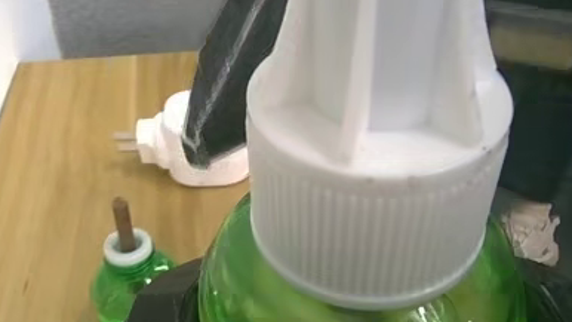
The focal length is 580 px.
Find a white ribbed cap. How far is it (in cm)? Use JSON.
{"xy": [381, 103], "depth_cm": 5.5}
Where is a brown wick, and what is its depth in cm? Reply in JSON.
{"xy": [120, 208], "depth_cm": 23.8}
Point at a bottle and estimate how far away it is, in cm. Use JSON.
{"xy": [362, 296], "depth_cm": 6.1}
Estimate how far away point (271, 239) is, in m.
0.063
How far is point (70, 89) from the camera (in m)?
0.439
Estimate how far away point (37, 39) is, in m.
0.540
